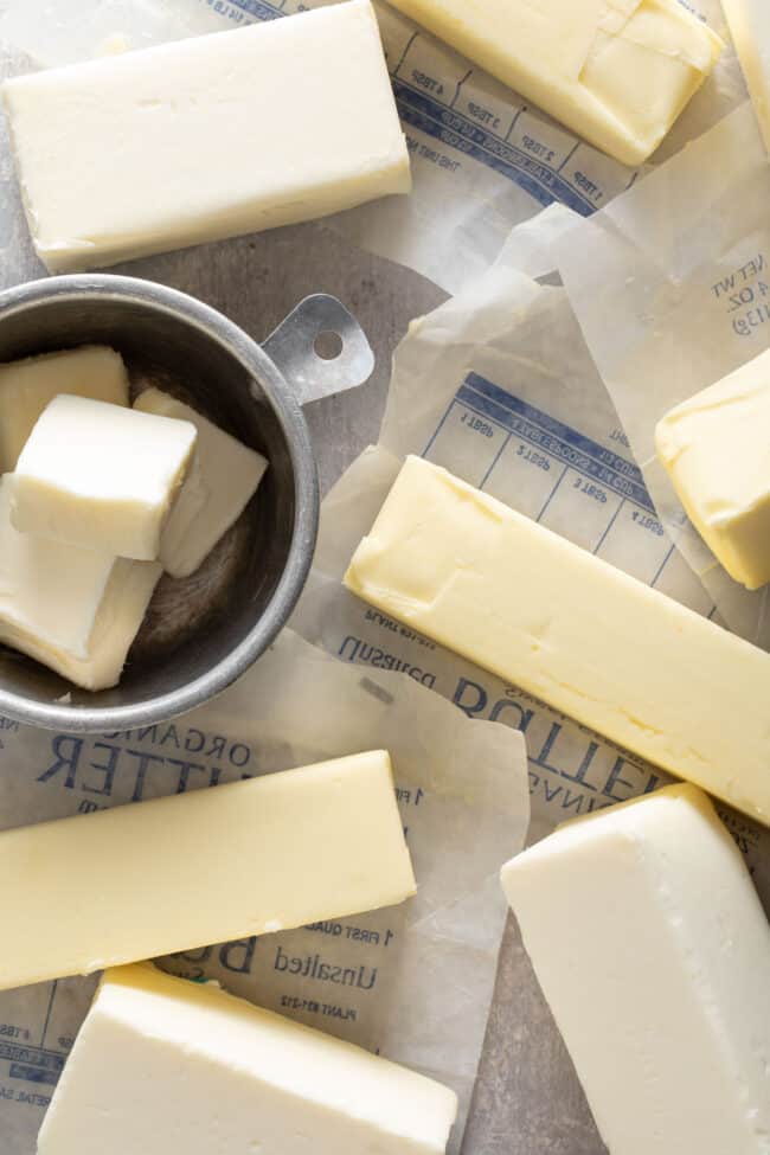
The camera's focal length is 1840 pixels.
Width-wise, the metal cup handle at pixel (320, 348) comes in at 2.1 cm.
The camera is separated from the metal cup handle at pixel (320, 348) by 40.5 cm.
